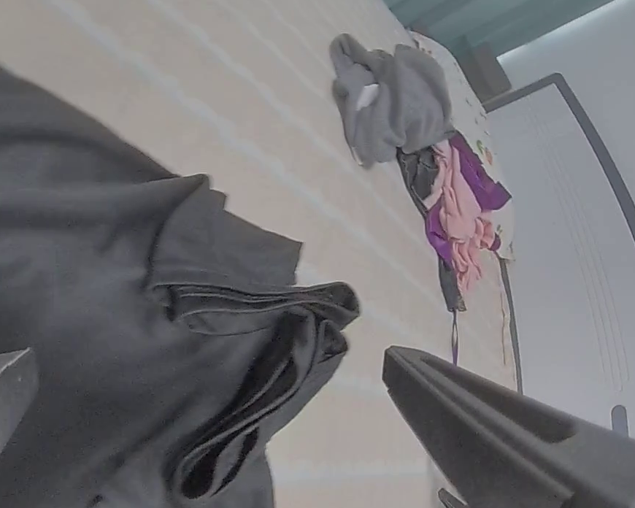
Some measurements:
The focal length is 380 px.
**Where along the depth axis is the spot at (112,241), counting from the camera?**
0.156 m

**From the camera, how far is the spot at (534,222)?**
1.180 m

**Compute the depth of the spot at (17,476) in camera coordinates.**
0.106 m

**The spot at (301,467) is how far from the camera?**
0.268 m

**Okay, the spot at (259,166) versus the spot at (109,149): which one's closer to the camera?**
The spot at (109,149)

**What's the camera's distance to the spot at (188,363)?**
0.179 m

